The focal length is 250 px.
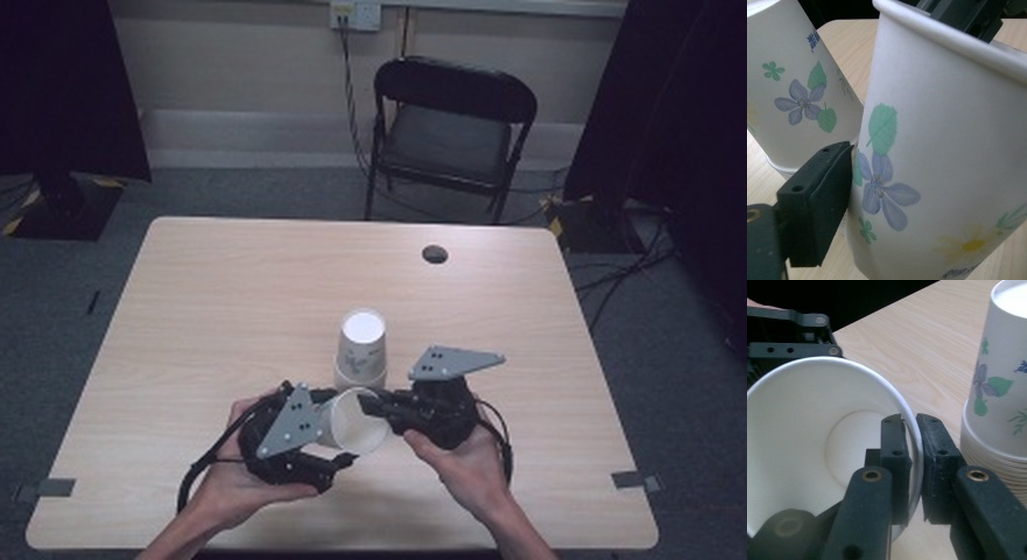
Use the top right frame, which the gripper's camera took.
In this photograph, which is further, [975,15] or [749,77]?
[749,77]

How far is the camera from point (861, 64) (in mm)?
440

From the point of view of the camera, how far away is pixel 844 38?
1.755 feet

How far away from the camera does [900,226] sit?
0.07 m

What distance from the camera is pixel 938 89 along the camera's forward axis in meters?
0.04

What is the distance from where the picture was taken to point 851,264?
0.21 m

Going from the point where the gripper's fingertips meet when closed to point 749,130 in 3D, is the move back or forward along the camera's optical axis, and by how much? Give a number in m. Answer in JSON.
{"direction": "forward", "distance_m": 0.034}

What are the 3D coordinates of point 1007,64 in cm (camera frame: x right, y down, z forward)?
(1.8, -1.2, 3.7)

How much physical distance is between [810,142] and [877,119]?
3.62 inches

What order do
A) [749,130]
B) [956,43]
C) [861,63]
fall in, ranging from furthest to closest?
1. [861,63]
2. [749,130]
3. [956,43]

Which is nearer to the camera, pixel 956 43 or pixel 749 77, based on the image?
pixel 956 43

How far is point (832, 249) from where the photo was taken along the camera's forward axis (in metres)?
0.23

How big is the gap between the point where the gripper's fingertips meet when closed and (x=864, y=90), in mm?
288

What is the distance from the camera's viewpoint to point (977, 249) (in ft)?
0.21

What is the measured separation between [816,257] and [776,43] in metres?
0.09

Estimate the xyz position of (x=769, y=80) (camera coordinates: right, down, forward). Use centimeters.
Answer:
(-5.2, -2.7, 12.0)

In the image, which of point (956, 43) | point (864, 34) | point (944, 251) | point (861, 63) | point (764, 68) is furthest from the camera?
point (864, 34)

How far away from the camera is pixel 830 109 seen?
0.464 feet

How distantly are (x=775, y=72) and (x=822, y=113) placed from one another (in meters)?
0.03

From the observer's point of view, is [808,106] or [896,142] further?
[808,106]

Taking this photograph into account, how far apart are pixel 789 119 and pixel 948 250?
101 mm

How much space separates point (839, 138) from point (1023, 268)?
0.512 ft

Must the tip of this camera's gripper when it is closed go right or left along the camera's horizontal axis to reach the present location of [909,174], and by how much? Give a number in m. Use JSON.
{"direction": "left", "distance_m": 0.018}

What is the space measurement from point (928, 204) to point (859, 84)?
1.169 ft

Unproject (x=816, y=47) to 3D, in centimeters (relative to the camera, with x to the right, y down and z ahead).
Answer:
(-3.5, -4.6, 13.1)

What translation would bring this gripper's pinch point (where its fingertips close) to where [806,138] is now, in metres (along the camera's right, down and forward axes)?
(-0.065, -0.008, 0.030)

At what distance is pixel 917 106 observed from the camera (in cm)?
5.0
